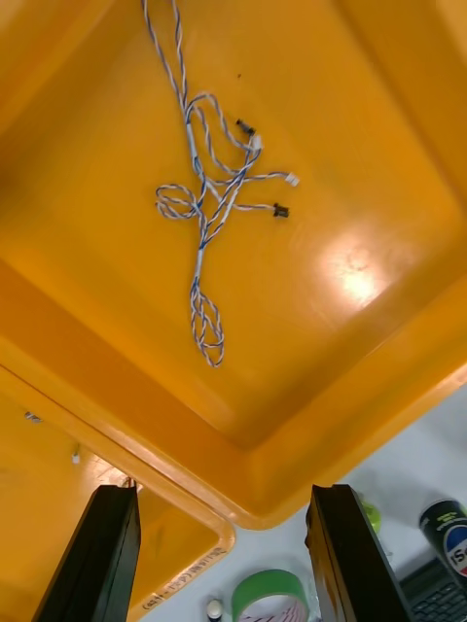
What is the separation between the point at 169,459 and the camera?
26.0 cm

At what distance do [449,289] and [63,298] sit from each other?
30.0cm

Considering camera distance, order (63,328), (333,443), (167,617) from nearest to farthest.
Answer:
(63,328)
(333,443)
(167,617)

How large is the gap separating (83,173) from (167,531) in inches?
12.00

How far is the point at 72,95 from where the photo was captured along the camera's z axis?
230mm

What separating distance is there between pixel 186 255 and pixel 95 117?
0.339ft

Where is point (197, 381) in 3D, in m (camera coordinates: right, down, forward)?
(-0.022, 0.058, 0.315)

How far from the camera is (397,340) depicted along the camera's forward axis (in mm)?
312

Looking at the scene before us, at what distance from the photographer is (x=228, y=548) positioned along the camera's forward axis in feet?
0.968

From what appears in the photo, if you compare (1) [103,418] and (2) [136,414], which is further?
(2) [136,414]

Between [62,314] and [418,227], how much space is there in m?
0.271

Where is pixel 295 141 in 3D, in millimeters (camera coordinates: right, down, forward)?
(47, -113, 254)

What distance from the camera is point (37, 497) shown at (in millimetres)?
339

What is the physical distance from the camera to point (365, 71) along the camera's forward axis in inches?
9.57

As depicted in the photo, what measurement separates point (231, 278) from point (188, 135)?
10.1 centimetres

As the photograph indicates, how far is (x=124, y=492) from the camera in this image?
0.316 feet

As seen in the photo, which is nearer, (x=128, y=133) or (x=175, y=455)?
(x=128, y=133)

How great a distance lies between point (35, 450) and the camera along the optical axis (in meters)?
0.320

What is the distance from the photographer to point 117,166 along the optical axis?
247 millimetres

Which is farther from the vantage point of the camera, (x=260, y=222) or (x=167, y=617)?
(x=167, y=617)

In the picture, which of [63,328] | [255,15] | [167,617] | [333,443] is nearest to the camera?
[255,15]

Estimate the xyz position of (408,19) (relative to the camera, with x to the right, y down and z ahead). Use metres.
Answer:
(0.096, -0.152, 0.199)

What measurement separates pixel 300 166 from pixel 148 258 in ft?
0.401
